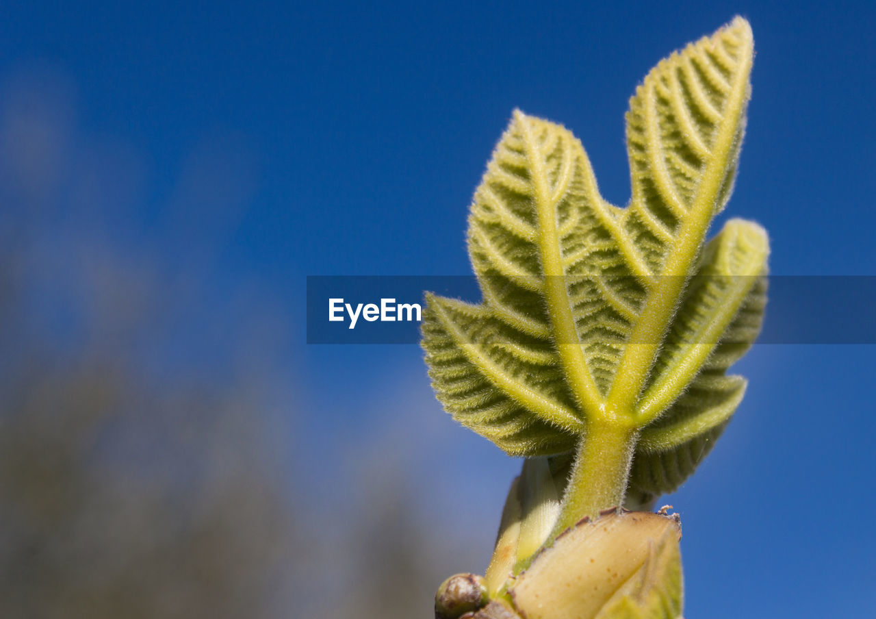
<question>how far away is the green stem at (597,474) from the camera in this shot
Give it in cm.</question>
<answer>6</answer>
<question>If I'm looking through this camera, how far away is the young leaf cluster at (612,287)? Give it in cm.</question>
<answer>7</answer>
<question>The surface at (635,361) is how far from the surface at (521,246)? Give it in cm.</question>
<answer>1</answer>
